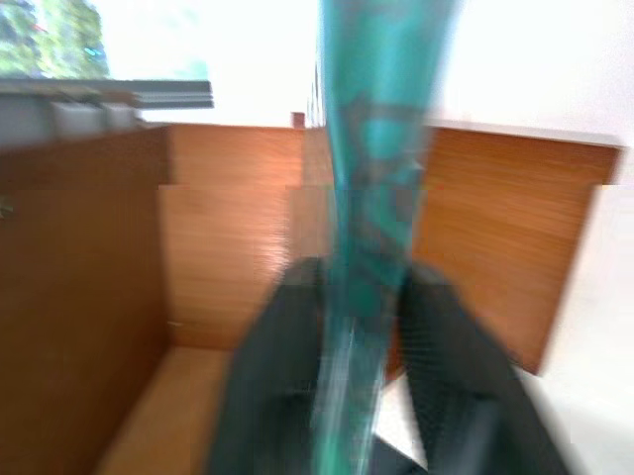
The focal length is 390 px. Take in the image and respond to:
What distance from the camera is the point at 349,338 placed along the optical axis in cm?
9.1

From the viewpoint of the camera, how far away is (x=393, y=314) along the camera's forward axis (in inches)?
3.46

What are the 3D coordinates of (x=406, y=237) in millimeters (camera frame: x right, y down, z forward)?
(18, -1, 81)

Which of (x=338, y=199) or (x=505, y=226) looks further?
(x=505, y=226)

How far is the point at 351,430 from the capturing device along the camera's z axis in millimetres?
107

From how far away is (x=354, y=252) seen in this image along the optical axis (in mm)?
81

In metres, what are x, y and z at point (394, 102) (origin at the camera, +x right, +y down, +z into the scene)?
(0.014, -0.025, 0.071)

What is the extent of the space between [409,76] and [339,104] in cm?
1.3

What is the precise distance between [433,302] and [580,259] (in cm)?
20.3

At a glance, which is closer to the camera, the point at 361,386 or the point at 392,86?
the point at 392,86

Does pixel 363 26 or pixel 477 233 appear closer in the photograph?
pixel 363 26

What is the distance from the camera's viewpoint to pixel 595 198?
20.9cm

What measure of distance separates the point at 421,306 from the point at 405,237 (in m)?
0.015

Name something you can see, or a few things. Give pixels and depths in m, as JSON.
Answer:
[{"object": "book", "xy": [371, 168], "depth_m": 0.075}]

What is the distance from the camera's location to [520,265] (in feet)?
0.824

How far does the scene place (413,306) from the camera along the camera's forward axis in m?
0.077

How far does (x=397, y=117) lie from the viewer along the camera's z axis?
0.072 metres

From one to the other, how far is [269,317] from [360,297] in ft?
0.080
